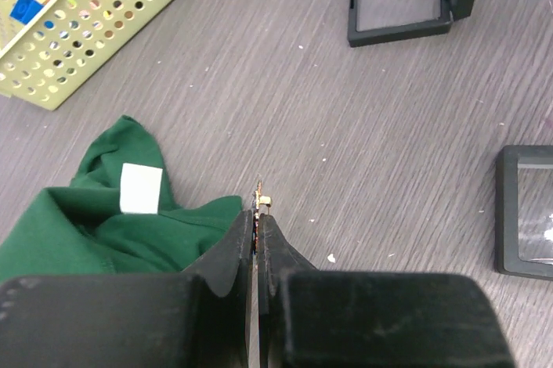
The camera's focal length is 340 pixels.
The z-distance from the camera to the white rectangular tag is 22.3 centimetres.
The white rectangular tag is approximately 2.5 centimetres in width.
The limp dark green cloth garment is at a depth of 19.4 centimetres.
